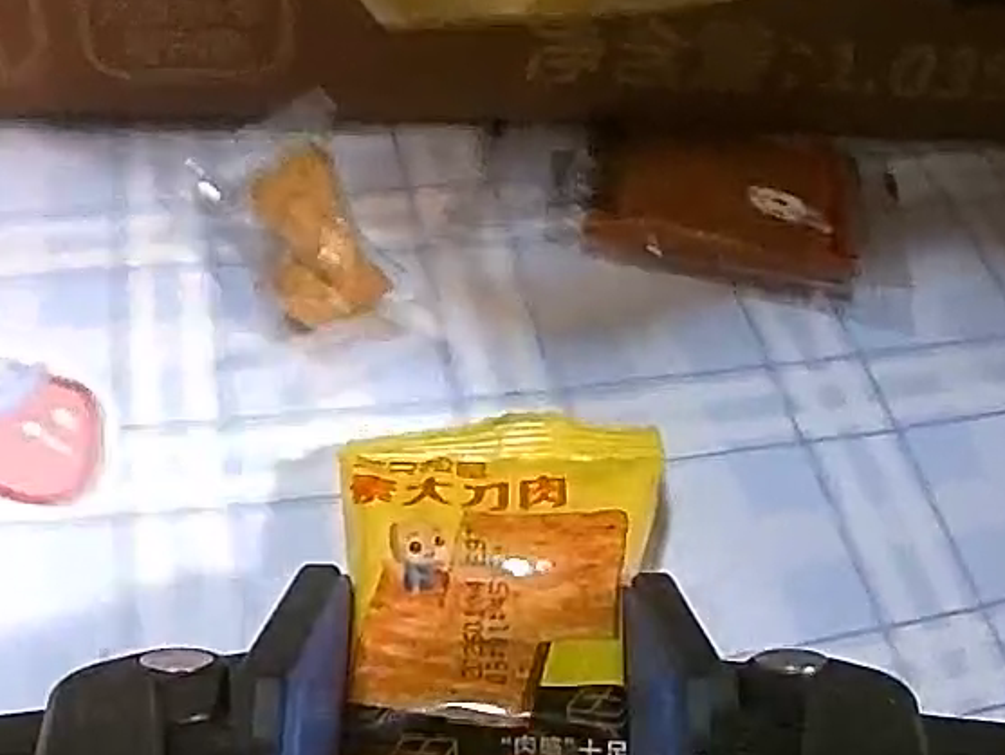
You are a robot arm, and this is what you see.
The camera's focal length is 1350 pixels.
1. If the arm adds an item to the left end of the row formed by the flat brown-red packet @ (735, 208) and the yellow snack packet @ (497, 506), which one does it go next to, the flat brown-red packet @ (735, 208) or the yellow snack packet @ (497, 506)?
[A] the flat brown-red packet [B] the yellow snack packet
B
2. Would a right-to-left scan of this photo reach the yellow snack packet @ (497, 506) before the flat brown-red packet @ (735, 208)?
[A] no [B] yes
A
3. Which is nearer to bumping into the top border of the picture: the flat brown-red packet @ (735, 208) or the yellow snack packet @ (497, 506)?
[A] the flat brown-red packet [B] the yellow snack packet
A
